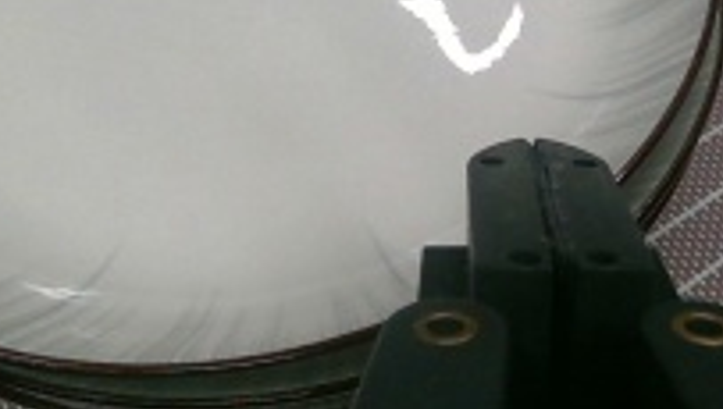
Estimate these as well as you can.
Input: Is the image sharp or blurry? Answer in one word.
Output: Blurry
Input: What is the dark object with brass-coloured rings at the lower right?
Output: A robot gripper
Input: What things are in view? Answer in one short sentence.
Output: A black gripper, a large shiny pale round object with a dark rim, and a patterned surface with pale lines are in view.
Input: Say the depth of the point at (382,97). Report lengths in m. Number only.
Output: 0.178
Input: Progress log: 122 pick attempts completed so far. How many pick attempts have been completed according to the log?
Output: 122 pick attempts
